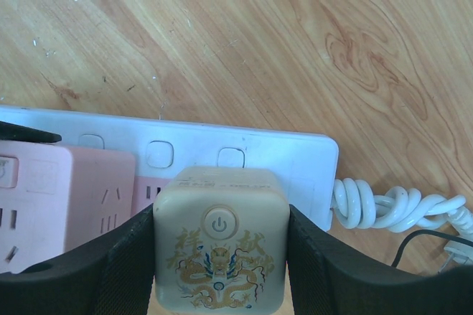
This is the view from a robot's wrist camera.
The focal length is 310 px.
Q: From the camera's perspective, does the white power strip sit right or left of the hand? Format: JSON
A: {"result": "left"}
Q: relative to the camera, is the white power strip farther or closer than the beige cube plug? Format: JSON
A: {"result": "farther"}
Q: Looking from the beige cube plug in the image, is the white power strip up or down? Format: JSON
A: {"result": "up"}
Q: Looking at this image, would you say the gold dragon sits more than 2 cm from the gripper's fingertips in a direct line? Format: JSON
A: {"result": true}
